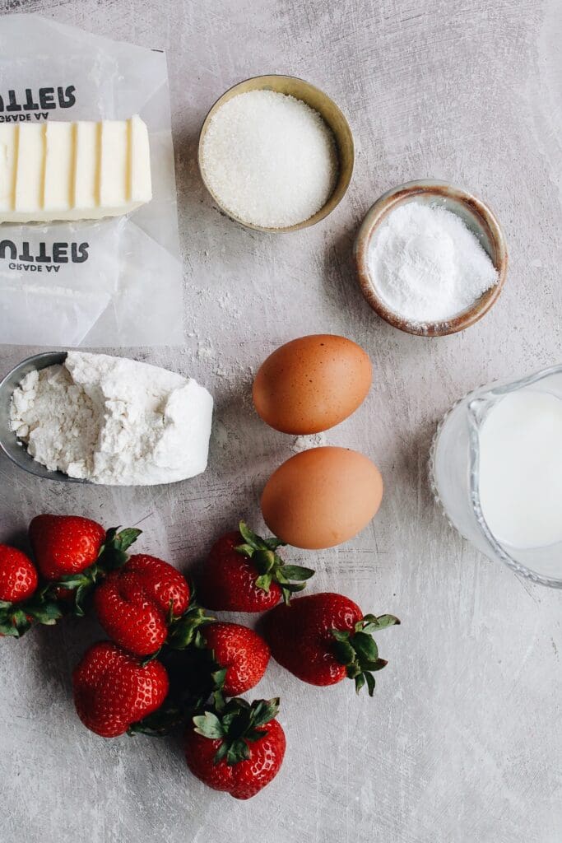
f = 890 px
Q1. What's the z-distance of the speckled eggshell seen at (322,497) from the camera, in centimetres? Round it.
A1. 38 centimeters, roughly.

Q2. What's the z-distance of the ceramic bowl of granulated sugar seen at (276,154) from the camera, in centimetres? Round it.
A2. 41 centimeters, roughly.

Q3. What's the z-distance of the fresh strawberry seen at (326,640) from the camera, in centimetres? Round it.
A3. 41 centimeters, roughly.

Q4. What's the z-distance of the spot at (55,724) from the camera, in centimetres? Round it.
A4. 44 centimeters, roughly.

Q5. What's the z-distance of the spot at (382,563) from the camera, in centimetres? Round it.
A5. 45 centimeters, roughly.

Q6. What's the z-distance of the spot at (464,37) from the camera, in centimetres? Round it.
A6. 45 centimeters, roughly.

